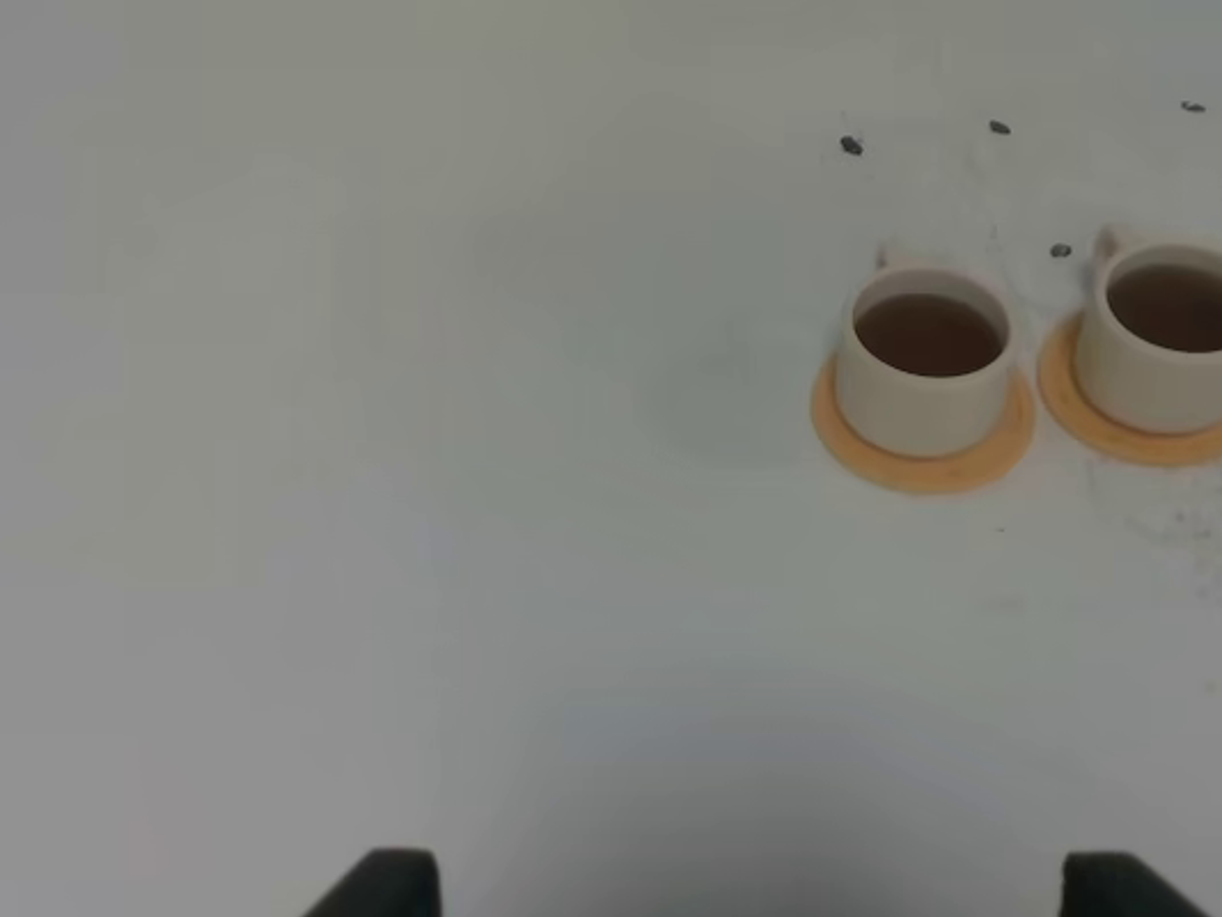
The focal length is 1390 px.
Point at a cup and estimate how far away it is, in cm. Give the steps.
Location: (1177, 322)
Endpoints: (1149, 432), (1194, 243)
Size in pixels = sqrt((1194 - 1149)^2 + (432 - 243)^2) = 194 px
True size ≈ 6.3 cm
Distance = focal length * true size / size in pixels = 1390 * 6.3 / 194 = 45.1 cm
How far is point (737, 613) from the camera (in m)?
0.413
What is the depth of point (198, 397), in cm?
46.3
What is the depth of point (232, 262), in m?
0.502
